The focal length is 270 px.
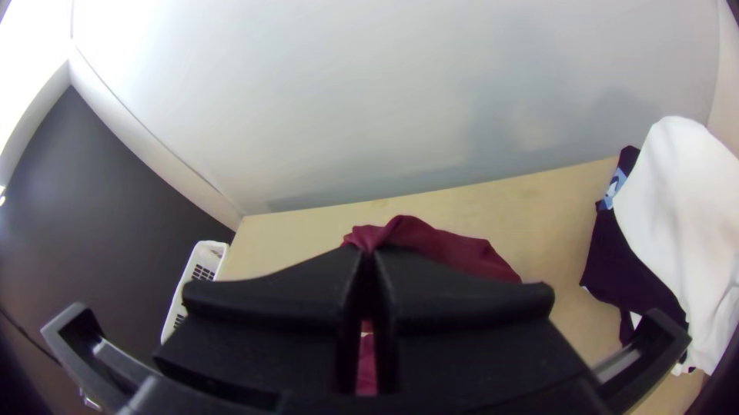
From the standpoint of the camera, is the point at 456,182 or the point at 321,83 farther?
the point at 456,182

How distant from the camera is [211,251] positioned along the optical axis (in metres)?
0.995

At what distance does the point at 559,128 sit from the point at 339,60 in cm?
46.2

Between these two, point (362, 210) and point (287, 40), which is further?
point (362, 210)

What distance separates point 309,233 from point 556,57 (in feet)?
2.131

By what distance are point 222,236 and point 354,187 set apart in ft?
4.563

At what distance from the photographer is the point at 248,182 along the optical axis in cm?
96.3

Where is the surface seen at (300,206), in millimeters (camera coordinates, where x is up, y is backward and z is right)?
(-116, -994, -268)

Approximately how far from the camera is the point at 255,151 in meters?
0.774

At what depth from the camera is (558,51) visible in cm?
32.1

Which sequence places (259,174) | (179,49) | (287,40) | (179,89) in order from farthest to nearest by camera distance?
(259,174), (179,89), (179,49), (287,40)

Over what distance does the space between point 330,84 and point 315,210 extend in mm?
326

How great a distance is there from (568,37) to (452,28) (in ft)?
0.667

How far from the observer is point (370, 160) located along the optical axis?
673 mm

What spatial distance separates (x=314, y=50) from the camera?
454 millimetres

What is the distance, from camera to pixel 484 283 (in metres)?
0.049

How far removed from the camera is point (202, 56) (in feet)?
1.661

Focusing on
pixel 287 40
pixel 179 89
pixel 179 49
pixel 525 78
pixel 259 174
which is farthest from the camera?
pixel 259 174

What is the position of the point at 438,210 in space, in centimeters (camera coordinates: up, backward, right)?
(-6.3, -46.7, 12.4)

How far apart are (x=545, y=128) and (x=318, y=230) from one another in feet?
1.837

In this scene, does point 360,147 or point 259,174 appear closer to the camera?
point 360,147

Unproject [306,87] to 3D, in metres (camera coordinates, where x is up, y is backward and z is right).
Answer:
(0.189, -0.532, -0.135)

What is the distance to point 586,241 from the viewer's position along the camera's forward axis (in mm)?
275
